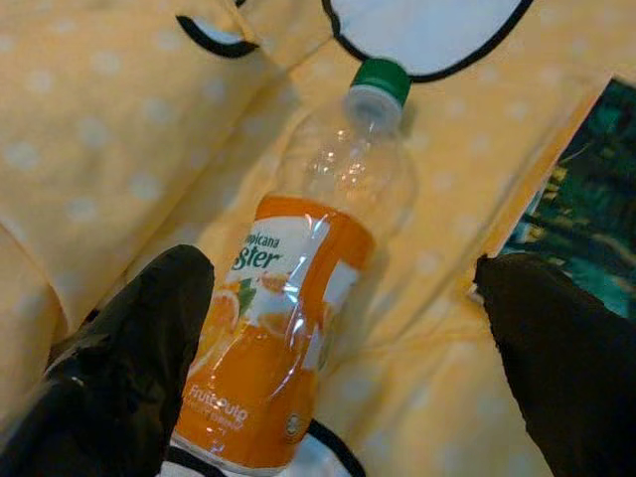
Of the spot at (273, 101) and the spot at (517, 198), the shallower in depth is the spot at (517, 198).
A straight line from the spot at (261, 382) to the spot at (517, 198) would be 6 inches long.
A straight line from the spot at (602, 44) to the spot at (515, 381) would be 9 inches long.
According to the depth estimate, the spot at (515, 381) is 3 inches from the camera.
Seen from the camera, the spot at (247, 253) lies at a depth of 7 inches.
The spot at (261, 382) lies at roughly 6 inches from the camera.
